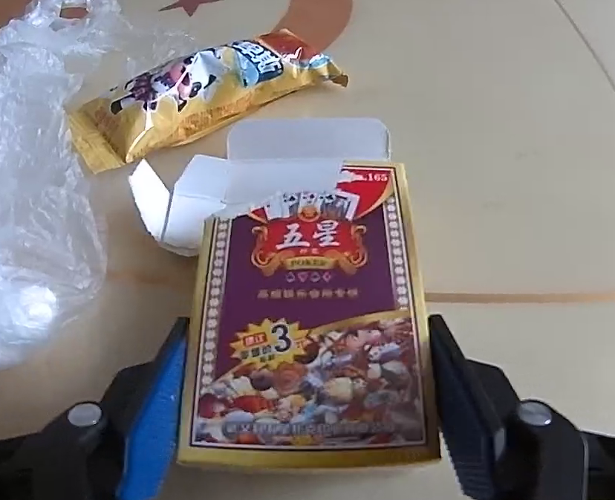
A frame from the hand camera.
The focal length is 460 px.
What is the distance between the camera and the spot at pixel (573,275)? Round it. Approx. 14 centimeters
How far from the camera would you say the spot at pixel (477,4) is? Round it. Approx. 24 centimeters
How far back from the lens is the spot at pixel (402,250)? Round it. Approx. 12 centimeters
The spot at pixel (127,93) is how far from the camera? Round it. Approx. 15 centimeters
